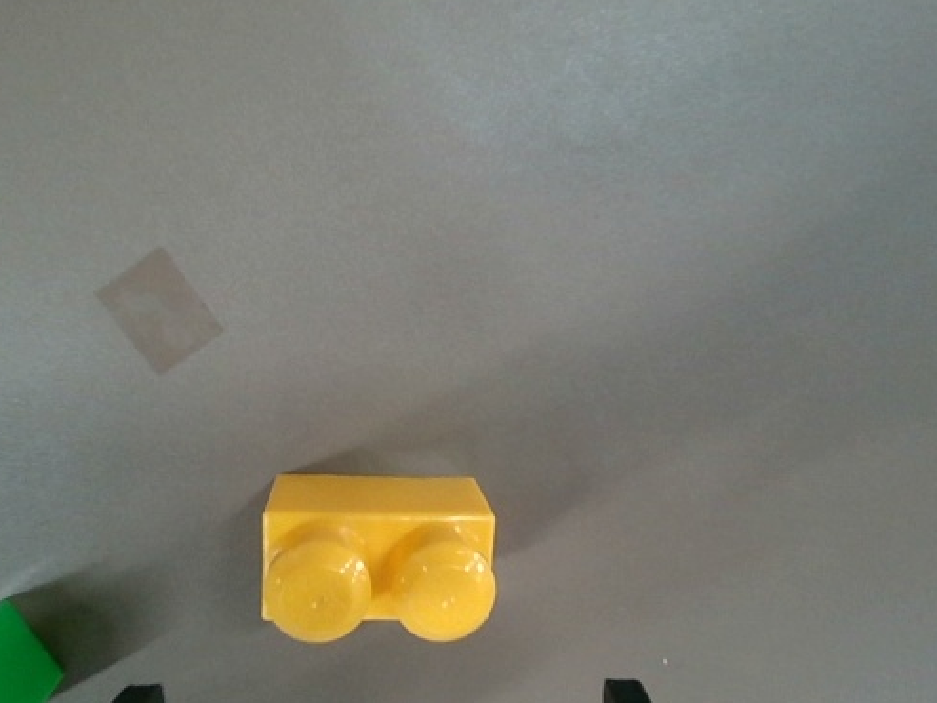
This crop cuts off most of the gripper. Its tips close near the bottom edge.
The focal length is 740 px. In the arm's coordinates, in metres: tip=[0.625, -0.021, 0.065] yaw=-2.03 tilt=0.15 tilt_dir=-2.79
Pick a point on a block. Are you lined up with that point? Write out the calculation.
Block: pixel (358, 547)
Where the gripper would land: (381, 618)
Error right in the picture ≈ -0.006 m
Error up in the picture ≈ 0.023 m
Picture right, in the arm's axes = (cos(yaw), sin(yaw)) = (cos(-2.03), sin(-2.03)) = (-0.443, -0.896)
Picture up, in the arm's axes = (-sin(yaw), cos(yaw)) = (0.896, -0.443)
Move = error right · picture right + error up · picture up = -0.006 · (-0.443, -0.896) + 0.023 · (0.896, -0.443) = (0.023, -0.005) m
Goal = tip + move = (0.625, -0.021) + (0.023, -0.005) = (0.648, -0.026) m
Length of the move = √(0.023² + (-0.005)²) = 0.024 m
Lined up (within 0.02 m)? 0.024 ≥ 0.02, so no
